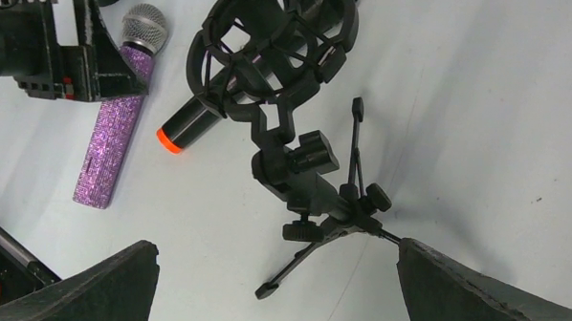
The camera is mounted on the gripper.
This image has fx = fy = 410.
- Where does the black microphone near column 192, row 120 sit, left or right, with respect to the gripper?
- Left.
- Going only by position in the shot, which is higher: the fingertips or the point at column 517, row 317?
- The fingertips.
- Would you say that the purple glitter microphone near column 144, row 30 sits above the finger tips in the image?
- Yes.
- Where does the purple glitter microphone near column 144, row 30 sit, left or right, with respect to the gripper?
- Left.
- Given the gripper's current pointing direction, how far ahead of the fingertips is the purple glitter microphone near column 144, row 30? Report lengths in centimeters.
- 35.2 cm.
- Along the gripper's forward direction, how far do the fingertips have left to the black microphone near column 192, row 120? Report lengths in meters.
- 0.244 m.
